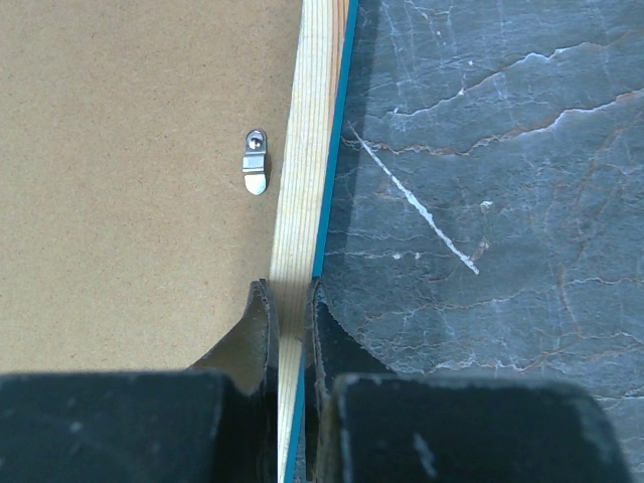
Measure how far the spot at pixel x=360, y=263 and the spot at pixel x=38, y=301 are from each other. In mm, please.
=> Approximately 132 mm.
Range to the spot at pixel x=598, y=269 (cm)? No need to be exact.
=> Approximately 15 cm.
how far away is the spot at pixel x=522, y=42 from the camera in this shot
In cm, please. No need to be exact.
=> Approximately 15 cm.
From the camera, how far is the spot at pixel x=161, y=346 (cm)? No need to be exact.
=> Approximately 17 cm.
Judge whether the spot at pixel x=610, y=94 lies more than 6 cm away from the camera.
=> Yes.
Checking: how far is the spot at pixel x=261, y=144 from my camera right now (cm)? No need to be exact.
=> Approximately 15 cm.
